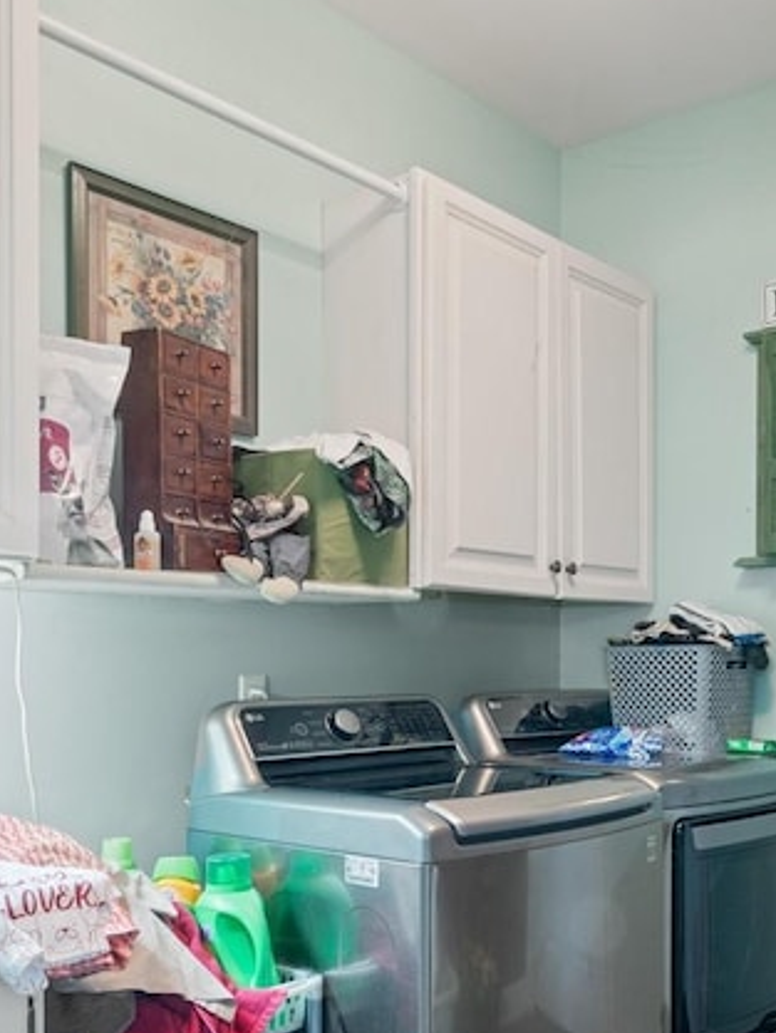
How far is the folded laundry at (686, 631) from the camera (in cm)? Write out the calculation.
Edges: (631, 630), (770, 660)
Actual size ≈ 36.6 cm
Size in pixels = √((770 - 631)² + (660 - 630)²) = 142 px
Focal length ≈ 1180 px
Depth = focal length × actual size / size in pixels = 1180 × 36.6 / 142 = 304.1 cm
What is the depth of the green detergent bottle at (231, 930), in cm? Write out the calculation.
Edges: (216, 853), (248, 989)
Actual size ≈ 23.1 cm
Size in pixels = √((248 - 216)² + (989 - 853)²) = 140 px
Depth = focal length × actual size / size in pixels = 1180 × 23.1 / 140 = 194.7 cm
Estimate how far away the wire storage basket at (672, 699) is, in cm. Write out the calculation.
Edges: (609, 699), (754, 699)
Actual size ≈ 36.5 cm
Size in pixels = 754 - 609 = 145 px
Depth = focal length × actual size / size in pixels = 1180 × 36.5 / 145 = 297.0 cm
